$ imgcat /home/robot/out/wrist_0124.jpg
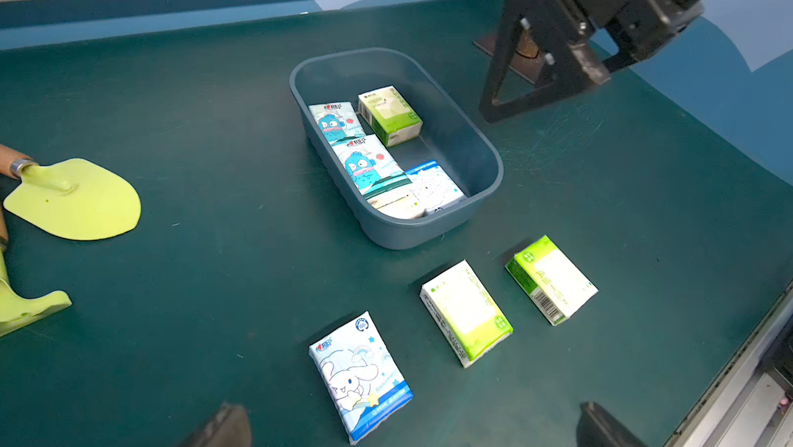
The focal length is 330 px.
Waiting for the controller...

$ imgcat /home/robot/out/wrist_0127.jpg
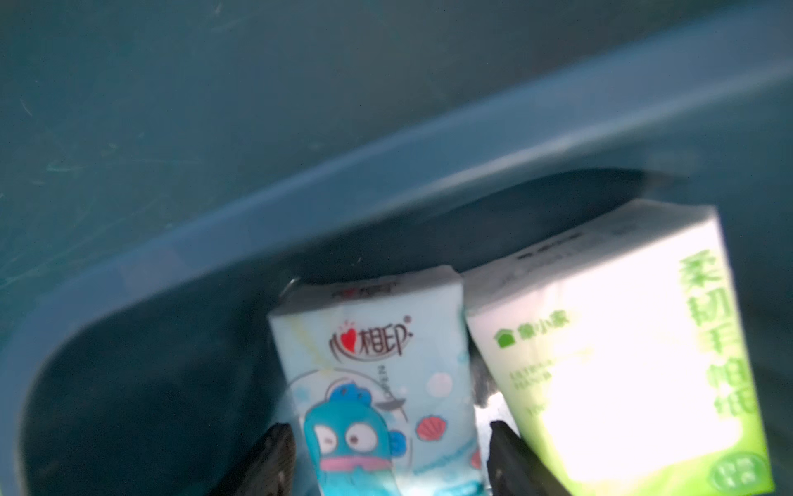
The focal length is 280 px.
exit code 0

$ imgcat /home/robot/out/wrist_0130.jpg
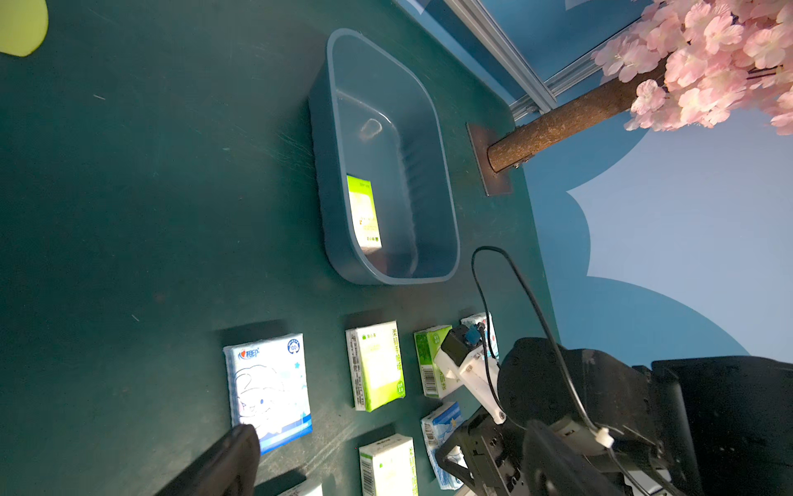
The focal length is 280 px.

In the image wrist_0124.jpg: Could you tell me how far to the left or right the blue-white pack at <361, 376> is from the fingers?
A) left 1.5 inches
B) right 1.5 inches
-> A
